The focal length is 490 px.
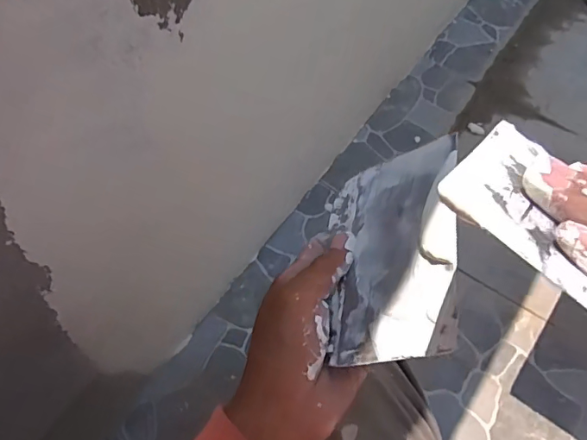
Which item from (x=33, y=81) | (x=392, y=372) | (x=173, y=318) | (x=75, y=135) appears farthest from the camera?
(x=173, y=318)

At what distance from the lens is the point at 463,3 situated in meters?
1.042

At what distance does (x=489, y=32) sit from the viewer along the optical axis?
1.035 meters

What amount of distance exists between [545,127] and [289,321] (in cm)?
85.7

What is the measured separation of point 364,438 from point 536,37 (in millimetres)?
962

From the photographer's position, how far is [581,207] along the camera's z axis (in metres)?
0.171

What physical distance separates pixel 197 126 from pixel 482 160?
19.38 inches

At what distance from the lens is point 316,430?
26.6cm

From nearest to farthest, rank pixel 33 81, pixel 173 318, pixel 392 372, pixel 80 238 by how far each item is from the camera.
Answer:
pixel 33 81, pixel 392 372, pixel 80 238, pixel 173 318

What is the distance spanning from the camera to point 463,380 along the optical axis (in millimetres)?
705

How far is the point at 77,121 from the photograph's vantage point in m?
0.340

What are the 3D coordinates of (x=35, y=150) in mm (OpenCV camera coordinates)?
(-171, -46, 323)

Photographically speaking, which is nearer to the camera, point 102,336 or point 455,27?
point 102,336

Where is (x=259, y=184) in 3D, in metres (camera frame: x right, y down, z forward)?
(-0.052, -0.054, 0.735)

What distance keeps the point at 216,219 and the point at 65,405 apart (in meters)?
0.289

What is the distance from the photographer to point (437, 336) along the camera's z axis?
23.6 centimetres

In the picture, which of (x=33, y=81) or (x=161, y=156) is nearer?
(x=33, y=81)

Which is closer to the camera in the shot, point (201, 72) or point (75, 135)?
point (75, 135)

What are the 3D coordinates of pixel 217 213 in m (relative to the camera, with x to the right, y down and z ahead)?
(-0.107, -0.009, 0.680)

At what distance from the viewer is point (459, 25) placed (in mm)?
1039

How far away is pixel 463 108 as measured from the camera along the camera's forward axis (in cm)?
95.1

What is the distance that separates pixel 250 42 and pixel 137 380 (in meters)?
0.484

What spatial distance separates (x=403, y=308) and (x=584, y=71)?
3.191 feet
